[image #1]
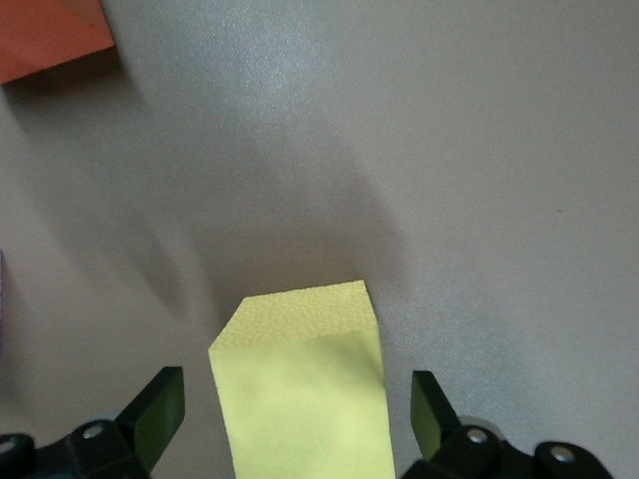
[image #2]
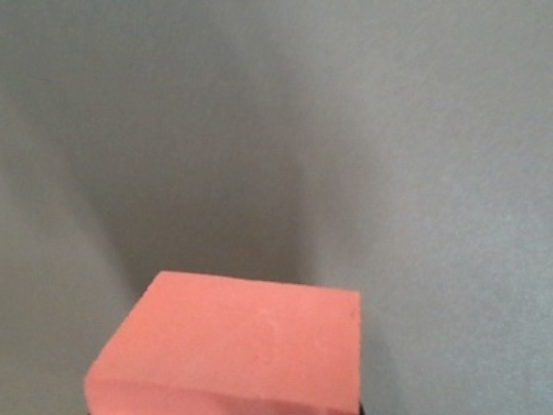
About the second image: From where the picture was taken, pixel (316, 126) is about 21.8 cm away.
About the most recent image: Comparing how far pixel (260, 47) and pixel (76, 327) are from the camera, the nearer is pixel (260, 47).
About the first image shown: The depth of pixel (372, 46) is 17.4 cm.
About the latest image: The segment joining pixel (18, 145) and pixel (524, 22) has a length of 19.5 cm.
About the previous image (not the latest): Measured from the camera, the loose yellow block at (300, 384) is 13.3 cm away.
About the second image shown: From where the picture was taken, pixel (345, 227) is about 22.3 cm away.
